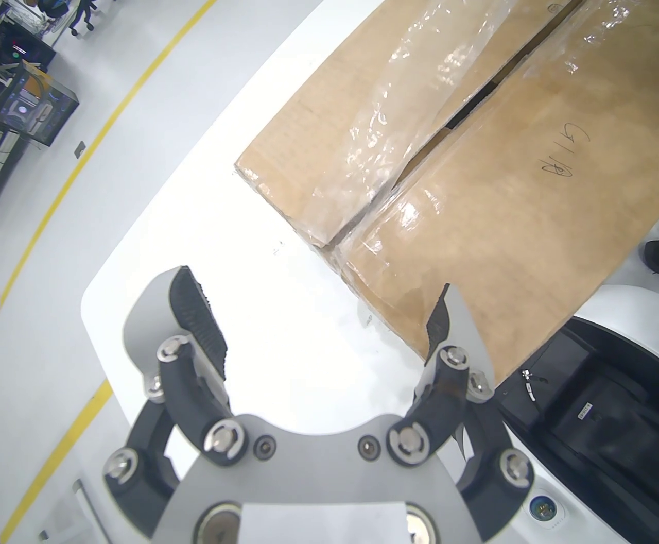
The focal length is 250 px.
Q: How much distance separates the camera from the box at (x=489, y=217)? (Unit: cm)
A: Roughly 13.2 cm.
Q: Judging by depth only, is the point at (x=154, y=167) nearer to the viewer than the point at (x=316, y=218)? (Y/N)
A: N
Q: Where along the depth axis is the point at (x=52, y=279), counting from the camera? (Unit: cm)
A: Roughly 151.4 cm from the viewpoint.
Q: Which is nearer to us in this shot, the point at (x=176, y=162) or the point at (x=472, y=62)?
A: The point at (x=472, y=62) is nearer.
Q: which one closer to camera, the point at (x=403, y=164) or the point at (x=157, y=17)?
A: It's the point at (x=403, y=164).
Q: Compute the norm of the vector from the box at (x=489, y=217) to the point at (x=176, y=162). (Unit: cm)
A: It's about 159.0 cm.
